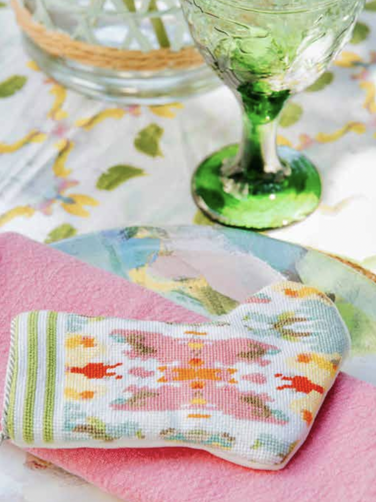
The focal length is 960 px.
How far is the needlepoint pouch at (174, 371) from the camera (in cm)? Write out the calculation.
Opposite edges: (8, 349), (336, 379)
Real size: about 16.9 cm
Size in pixels = sqrt((336 - 8)^2 + (379 - 349)^2) = 329 px
Distance from the camera = focal length * real size / size in pixels = 960 * 16.9 / 329 = 49.3 cm
